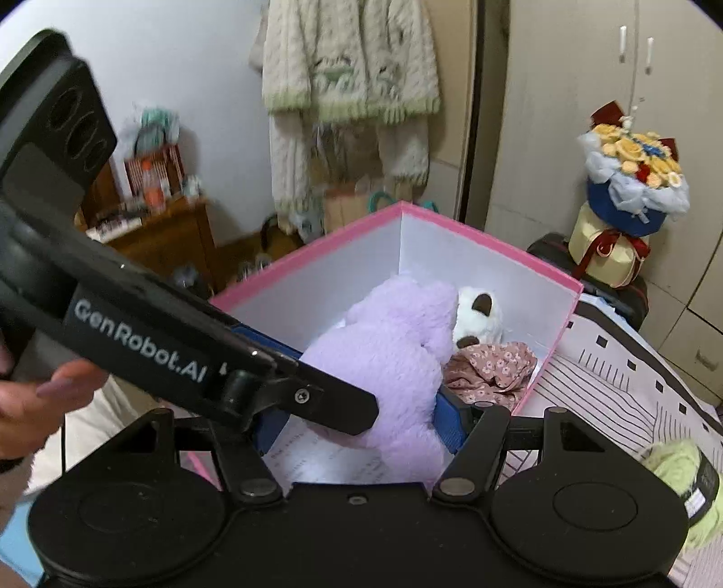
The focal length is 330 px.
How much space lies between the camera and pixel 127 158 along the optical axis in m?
0.972

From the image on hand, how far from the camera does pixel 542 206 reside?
82.9 cm

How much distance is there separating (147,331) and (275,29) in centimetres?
94.2

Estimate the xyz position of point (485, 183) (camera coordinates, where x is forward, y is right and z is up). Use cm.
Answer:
(97.6, 41.9, 42.4)

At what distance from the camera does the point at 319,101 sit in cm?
79.0

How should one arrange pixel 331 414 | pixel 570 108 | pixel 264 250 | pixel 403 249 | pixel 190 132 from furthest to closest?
pixel 264 250, pixel 190 132, pixel 570 108, pixel 403 249, pixel 331 414

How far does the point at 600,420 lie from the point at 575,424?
0.909 feet

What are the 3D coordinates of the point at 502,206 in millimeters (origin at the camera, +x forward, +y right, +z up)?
(927, 448, 331)

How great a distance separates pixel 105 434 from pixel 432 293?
2.257 feet

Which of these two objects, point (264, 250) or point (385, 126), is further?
point (264, 250)

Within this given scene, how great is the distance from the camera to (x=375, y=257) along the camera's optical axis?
35.4cm

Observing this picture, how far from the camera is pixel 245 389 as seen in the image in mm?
73

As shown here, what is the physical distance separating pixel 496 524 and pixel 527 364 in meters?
0.244

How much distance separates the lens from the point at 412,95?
2.873 ft

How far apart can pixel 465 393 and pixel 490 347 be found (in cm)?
4.3

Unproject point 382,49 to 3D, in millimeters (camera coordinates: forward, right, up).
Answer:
(769, 78, 781)

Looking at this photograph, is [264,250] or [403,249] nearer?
[403,249]

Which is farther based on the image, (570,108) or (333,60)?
(333,60)

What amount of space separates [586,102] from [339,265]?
804mm

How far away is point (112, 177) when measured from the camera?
3.329 feet

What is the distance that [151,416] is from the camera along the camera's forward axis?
79mm

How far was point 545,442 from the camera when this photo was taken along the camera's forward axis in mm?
68

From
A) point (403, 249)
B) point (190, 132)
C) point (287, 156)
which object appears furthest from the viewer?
point (190, 132)
